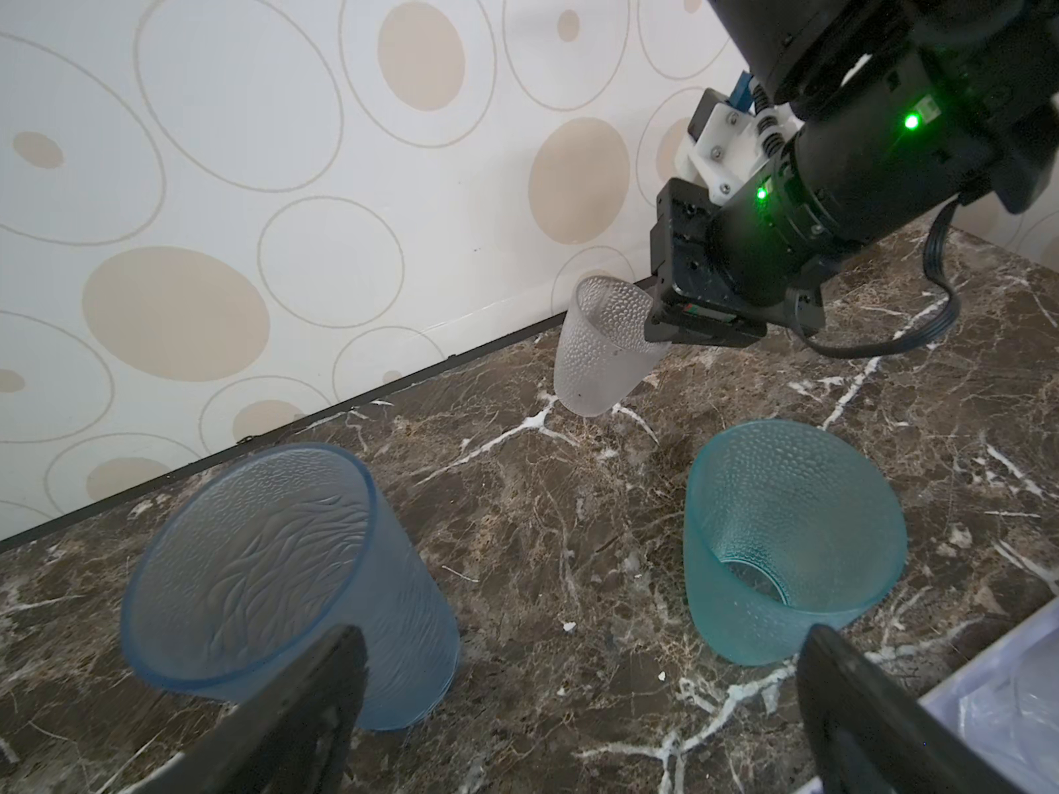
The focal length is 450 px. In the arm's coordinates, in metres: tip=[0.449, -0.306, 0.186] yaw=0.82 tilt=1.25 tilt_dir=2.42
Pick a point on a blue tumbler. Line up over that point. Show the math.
Blue tumbler: at (283, 555)
Spot straight below the gripper: (608, 773)
Offset right in the picture ≈ -0.136 m
Offset up in the picture ≈ 0.063 m
Picture right, in the arm's axes = (cos(yaw), sin(yaw)) = (cos(0.82), sin(0.82)) = (0.682, 0.731)
Picture up, in the arm's axes = (-sin(yaw), cos(yaw)) = (-0.731, 0.682)
Move = offset right × picture right + offset up × picture up = -0.136 × (0.682, 0.731) + 0.063 × (-0.731, 0.682) = (-0.139, -0.056) m
Target = tip + move = (0.449, -0.306) + (-0.139, -0.056) = (0.310, -0.362) m
Length of the move = √((-0.139)² + (-0.056)²) = 0.150 m
Lined up before the move (within 0.02 m)? 0.150 ≥ 0.02, so no
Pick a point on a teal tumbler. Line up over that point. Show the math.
Teal tumbler: at (795, 538)
Spot straight below the gripper: (608, 773)
Offset right in the picture ≈ 0.103 m
Offset up in the picture ≈ 0.081 m
Picture right, in the arm's axes = (cos(yaw), sin(yaw)) = (cos(0.82), sin(0.82)) = (0.682, 0.731)
Picture up, in the arm's axes = (-sin(yaw), cos(yaw)) = (-0.731, 0.682)
Move = offset right × picture right + offset up × picture up = 0.103 × (0.682, 0.731) + 0.081 × (-0.731, 0.682) = (0.011, 0.131) m
Target = tip + move = (0.449, -0.306) + (0.011, 0.131) = (0.460, -0.175) m
Length of the move = √(0.011² + 0.131²) = 0.131 m
Lined up before the move (within 0.02 m)? 0.131 ≥ 0.02, so no
